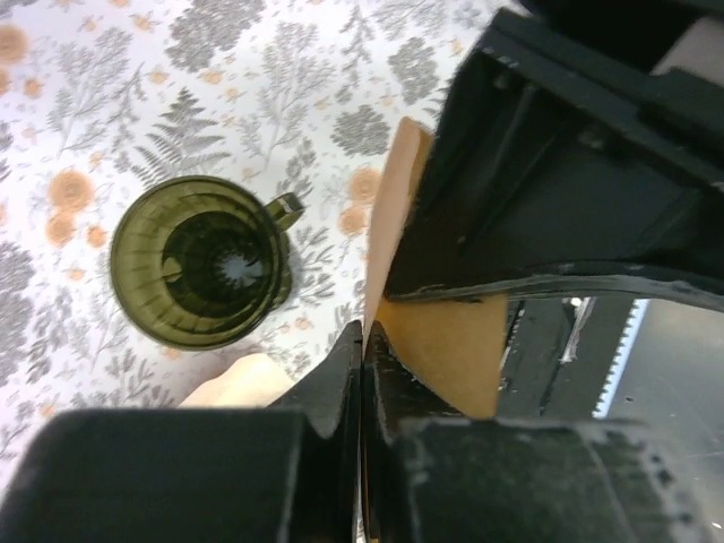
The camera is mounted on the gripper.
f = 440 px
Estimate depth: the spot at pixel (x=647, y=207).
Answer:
Roughly 3.2 in
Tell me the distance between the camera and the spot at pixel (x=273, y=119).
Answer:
Roughly 18.8 in
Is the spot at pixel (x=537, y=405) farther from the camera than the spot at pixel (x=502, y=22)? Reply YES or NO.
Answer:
YES
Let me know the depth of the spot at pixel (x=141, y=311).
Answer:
Roughly 10.7 in
